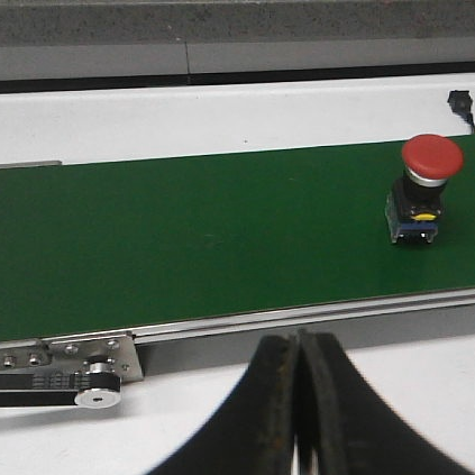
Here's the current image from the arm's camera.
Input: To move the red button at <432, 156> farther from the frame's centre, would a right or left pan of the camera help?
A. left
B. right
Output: A.
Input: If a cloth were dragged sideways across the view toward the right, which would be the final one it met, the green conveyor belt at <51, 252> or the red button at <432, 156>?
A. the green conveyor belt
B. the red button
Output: B.
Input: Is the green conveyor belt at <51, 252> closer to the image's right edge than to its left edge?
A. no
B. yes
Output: A.
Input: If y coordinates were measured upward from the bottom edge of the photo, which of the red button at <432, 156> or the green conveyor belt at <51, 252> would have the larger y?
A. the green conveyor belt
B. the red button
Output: B.
